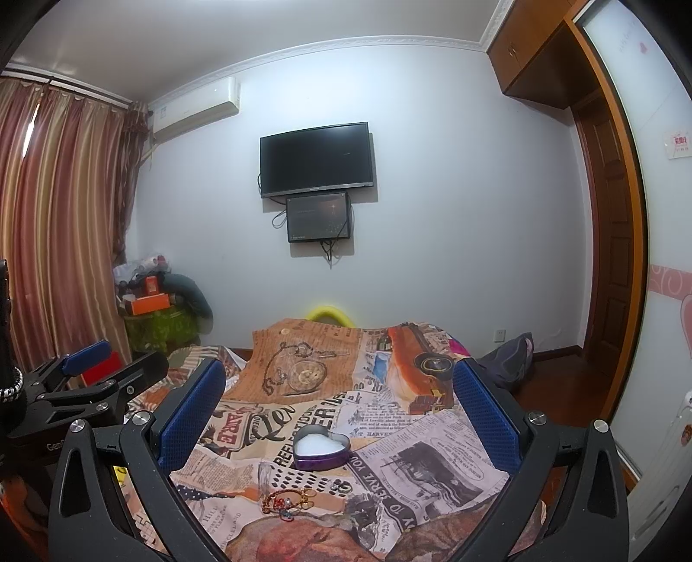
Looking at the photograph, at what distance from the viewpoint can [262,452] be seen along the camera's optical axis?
1.289ft

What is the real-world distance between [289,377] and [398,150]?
1467 millimetres

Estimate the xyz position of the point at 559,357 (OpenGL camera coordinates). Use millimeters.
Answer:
(1819, -585, -1561)

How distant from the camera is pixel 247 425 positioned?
0.49 meters

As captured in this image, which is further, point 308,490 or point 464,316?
point 464,316

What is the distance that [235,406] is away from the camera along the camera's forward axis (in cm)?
65.2

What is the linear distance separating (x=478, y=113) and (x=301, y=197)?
4.545ft

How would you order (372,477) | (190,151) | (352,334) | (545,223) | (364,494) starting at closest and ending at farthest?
(364,494) < (372,477) < (352,334) < (545,223) < (190,151)

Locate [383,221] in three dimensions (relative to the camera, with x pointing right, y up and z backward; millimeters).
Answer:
(289, 395, -1613)

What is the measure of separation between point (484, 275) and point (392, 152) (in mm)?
996

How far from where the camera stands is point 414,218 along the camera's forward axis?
5.190ft

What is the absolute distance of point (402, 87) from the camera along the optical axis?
1.44 meters

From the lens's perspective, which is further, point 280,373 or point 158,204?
point 158,204

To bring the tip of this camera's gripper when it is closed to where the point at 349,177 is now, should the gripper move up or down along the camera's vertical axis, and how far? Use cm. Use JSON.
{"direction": "up", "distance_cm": 69.6}

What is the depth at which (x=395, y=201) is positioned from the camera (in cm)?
158.3

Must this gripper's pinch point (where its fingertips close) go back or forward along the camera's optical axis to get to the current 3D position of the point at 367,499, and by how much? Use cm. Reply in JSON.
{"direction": "forward", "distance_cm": 15.7}

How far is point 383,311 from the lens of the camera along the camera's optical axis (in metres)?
1.71

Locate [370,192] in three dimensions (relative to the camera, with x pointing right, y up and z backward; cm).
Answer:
(20.8, 58.4, -159.5)

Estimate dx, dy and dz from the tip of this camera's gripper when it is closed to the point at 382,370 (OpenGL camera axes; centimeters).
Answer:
(14.5, -23.6, -69.0)

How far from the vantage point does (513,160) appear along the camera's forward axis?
1.41 m

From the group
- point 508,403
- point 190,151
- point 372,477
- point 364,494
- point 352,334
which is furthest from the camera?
point 190,151

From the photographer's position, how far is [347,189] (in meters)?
1.61

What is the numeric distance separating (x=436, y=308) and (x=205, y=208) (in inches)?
69.83

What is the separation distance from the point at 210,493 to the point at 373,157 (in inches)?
68.83

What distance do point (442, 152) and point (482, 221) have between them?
517 millimetres

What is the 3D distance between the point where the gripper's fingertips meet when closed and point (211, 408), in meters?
0.07

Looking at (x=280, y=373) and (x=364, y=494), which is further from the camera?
(x=280, y=373)
